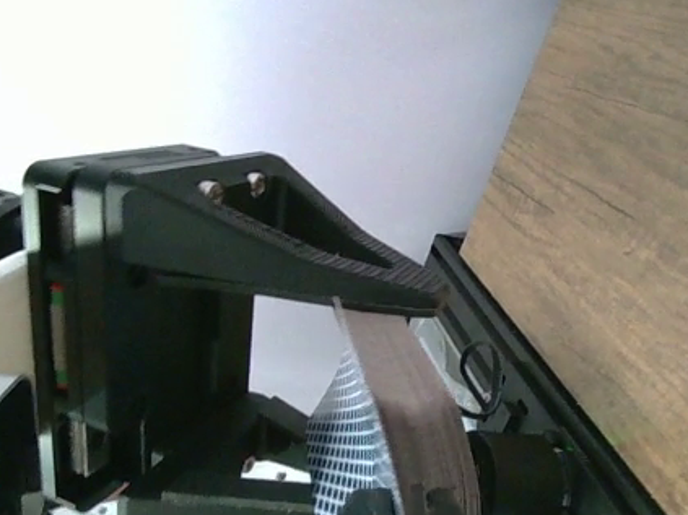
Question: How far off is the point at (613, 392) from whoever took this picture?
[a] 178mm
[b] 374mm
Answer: [b] 374mm

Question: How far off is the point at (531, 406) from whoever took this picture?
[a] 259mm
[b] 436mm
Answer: [b] 436mm

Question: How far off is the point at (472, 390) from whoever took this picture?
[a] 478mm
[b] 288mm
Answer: [a] 478mm

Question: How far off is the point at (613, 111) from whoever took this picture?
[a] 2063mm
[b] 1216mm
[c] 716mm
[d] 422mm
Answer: [d] 422mm

